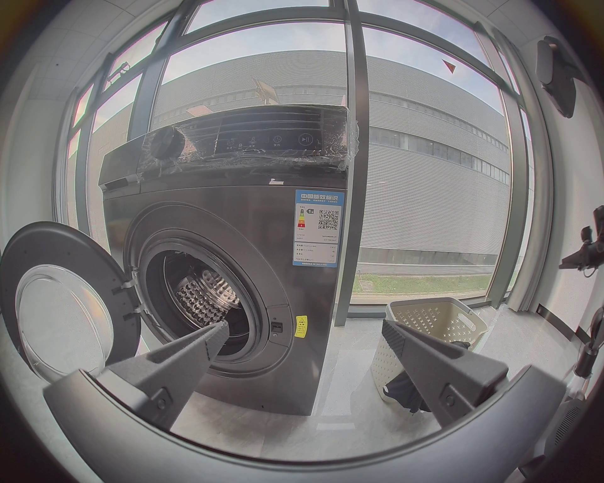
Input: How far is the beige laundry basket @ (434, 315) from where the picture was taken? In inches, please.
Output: It's 22.5 inches away.
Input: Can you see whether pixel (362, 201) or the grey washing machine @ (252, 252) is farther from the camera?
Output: Pixel (362, 201) is further.
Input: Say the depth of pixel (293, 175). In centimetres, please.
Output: The camera is 21.1 centimetres from pixel (293, 175).
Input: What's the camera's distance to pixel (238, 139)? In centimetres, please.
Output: Approximately 20.0 centimetres.
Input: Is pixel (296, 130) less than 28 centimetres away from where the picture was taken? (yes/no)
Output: Yes
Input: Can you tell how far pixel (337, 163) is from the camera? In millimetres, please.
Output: I'd say 199 millimetres.
